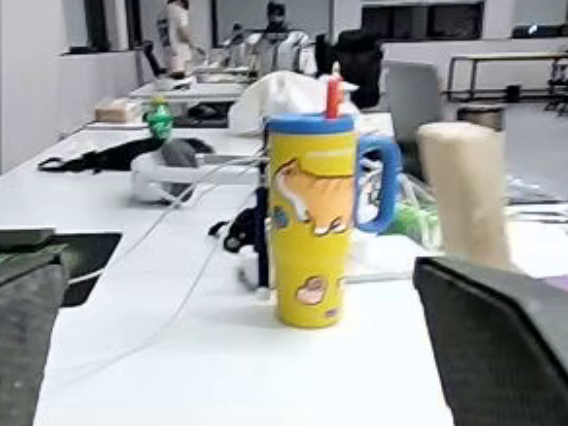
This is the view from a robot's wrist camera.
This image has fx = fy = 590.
Judging by eye, the spot at (248, 333) is 55.8 cm from the camera.
The distance separating the spot at (160, 356) and the spot at (530, 323) is roughly 47.9 cm.
The depth gap between the spot at (47, 283) and the farther spot at (160, 356) is 42.4 cm.
Comparing the spot at (92, 176) and the spot at (281, 306), the more distant object is the spot at (92, 176).
The camera sees the spot at (14, 269) at a depth of 8.0 cm.
Judging by eye, the spot at (530, 323) is 6.9 cm from the camera.
